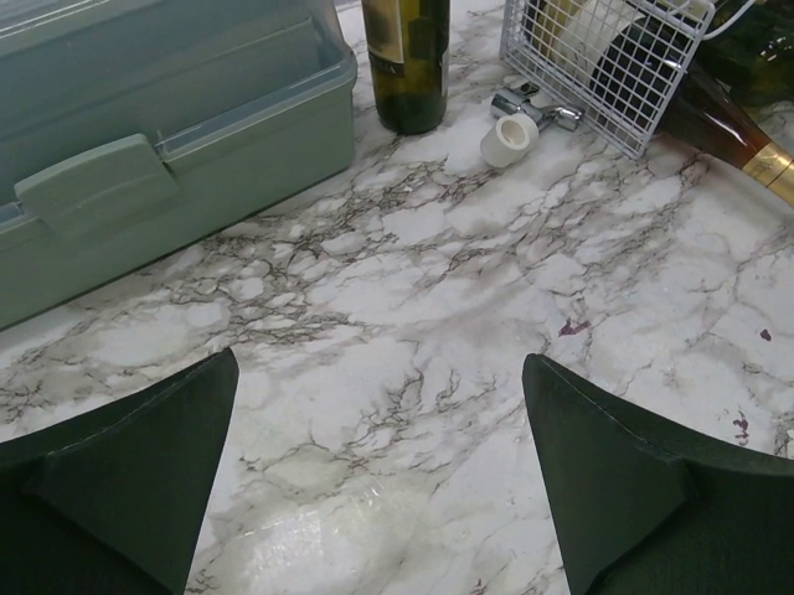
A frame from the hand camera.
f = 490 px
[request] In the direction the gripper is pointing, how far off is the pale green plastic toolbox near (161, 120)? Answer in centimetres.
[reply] 23.6 cm
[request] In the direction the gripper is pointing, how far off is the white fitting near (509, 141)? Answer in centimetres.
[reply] 31.2 cm
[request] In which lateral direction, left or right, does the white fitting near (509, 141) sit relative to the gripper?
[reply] right
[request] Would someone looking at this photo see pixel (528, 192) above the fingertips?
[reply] yes
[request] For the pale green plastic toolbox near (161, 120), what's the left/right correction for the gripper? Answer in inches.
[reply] 6.4 in left
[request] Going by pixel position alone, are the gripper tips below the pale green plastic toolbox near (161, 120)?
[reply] yes
